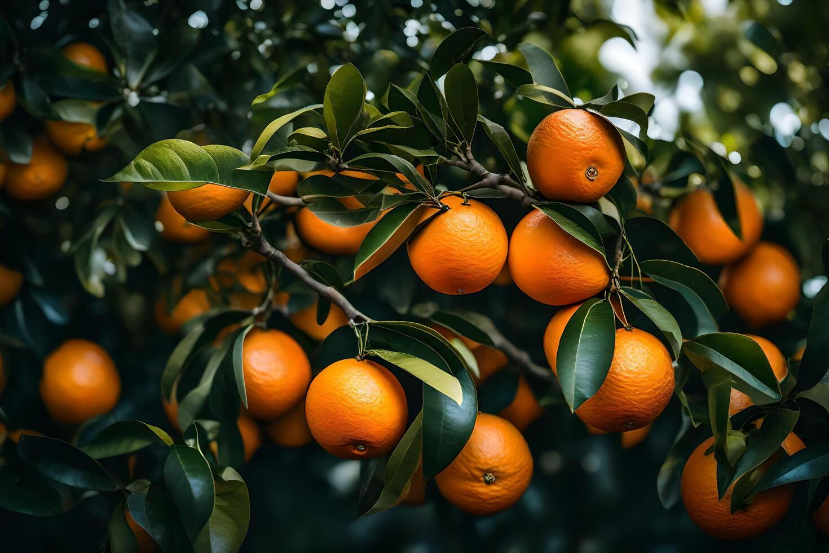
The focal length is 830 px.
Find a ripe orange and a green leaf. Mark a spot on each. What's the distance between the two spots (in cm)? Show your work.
Ripe orange: at (721, 509), depth ≈ 58.4 cm
Green leaf: at (436, 404), depth ≈ 55.9 cm
Gap across the image ≈ 21.6 cm
Depth gap = 58.4 - 55.9 = 2.5 cm
Straight-line distance = √(gap across the image² + depth gap²) = √(21.6² + 2.5²) = 21.7 cm
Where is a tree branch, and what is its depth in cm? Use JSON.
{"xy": [301, 273], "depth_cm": 63.1}
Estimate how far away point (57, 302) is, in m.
0.76
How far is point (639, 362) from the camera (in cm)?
55.0
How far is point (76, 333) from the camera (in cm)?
78.2
